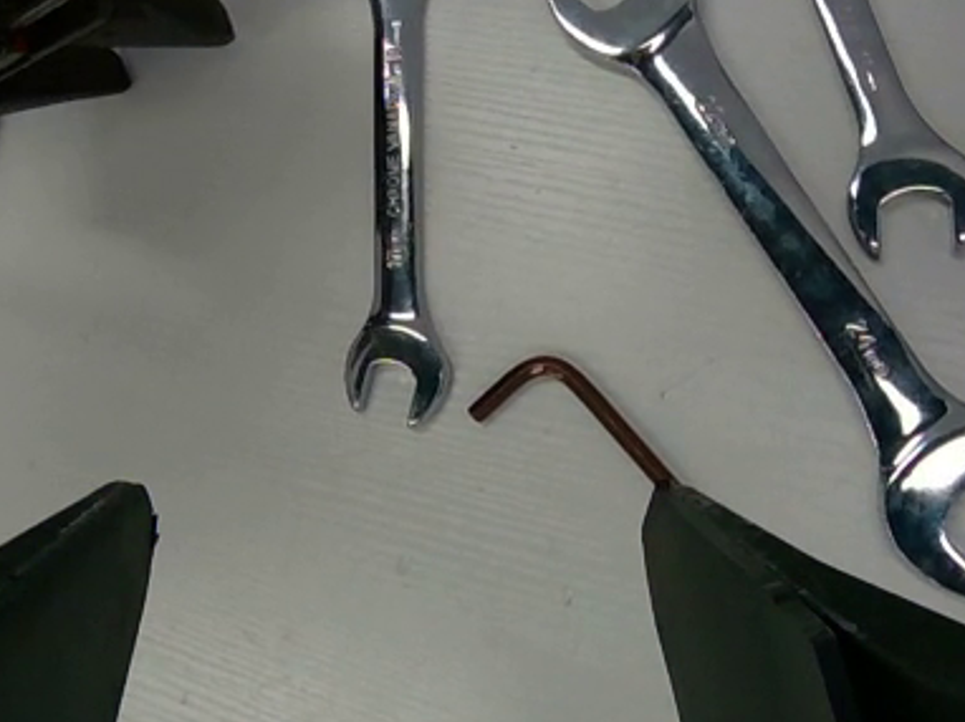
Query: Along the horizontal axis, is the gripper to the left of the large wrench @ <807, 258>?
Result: Yes
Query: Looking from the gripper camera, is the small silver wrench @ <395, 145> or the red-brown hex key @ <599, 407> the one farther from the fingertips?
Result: small silver wrench
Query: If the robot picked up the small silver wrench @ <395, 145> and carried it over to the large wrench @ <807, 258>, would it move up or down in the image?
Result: down
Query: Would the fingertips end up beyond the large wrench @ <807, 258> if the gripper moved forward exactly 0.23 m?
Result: Yes
